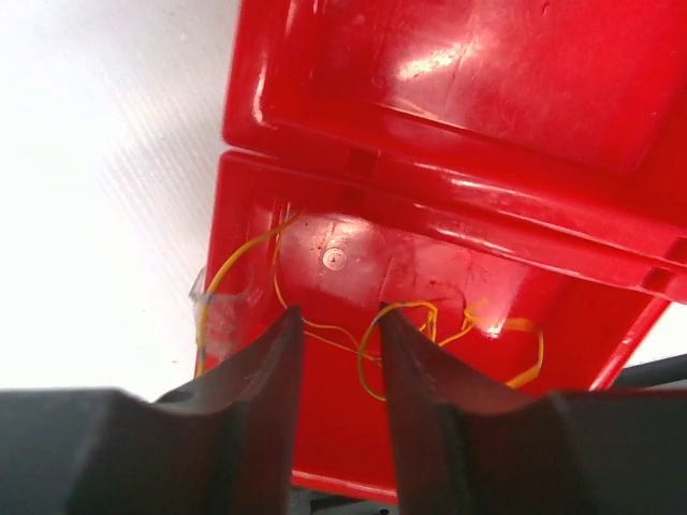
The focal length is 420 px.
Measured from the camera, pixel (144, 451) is 44 mm away.
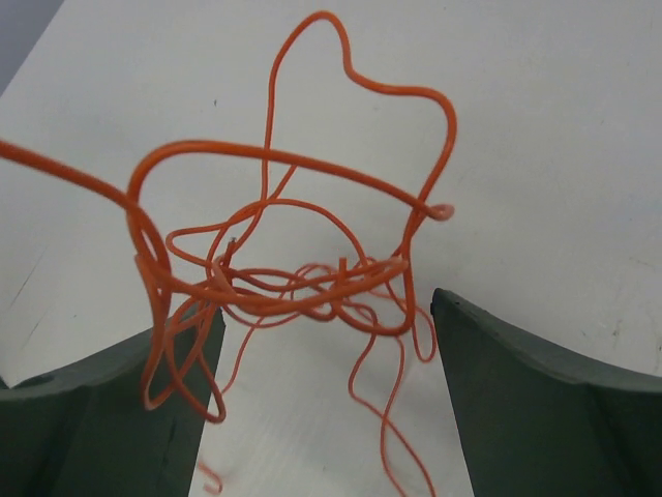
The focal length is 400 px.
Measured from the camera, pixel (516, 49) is 244 mm away.
